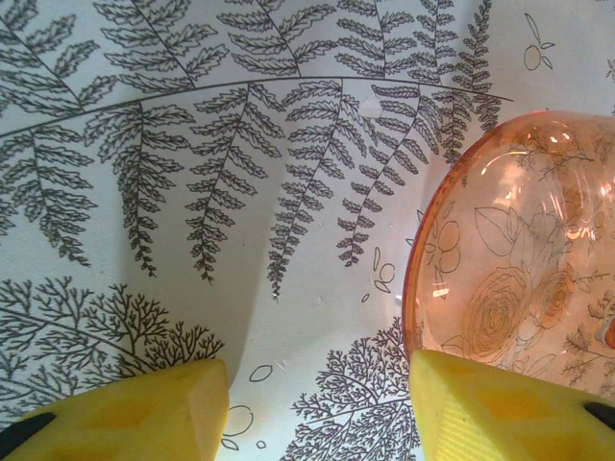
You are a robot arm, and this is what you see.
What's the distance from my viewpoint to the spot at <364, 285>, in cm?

The spot at <364, 285> sits about 10.8 centimetres away.

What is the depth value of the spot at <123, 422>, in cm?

About 6.3 centimetres from the camera.

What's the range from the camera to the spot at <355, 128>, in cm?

Somewhere near 9.7 centimetres.

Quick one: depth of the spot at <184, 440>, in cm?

I'd estimate 6.7 centimetres.

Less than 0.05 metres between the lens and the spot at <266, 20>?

No

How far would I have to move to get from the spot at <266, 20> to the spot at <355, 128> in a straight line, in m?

About 0.033 metres apart.

